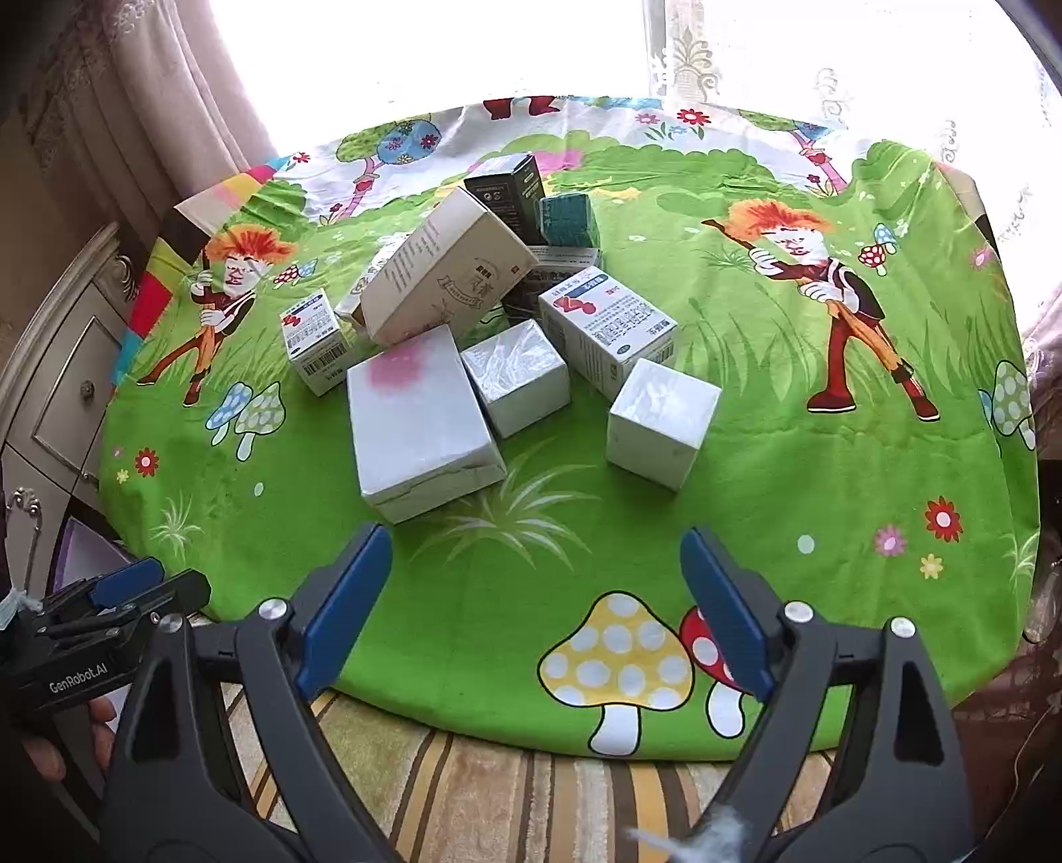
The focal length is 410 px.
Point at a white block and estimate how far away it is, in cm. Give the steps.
Pixel: (662, 411)
Edge pixels: (613, 403), (702, 440)
Size in the image = sqrt((702 - 613)^2 + (440 - 403)^2) = 96 px
Real size: about 3.9 cm
Depth = focal length * real size / size in the image = 410 * 3.9 / 96 = 16.7 cm
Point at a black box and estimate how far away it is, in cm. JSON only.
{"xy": [506, 184], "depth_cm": 23.0}
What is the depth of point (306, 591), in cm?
7.6
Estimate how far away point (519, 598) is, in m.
0.170
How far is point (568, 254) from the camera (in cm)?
24.6
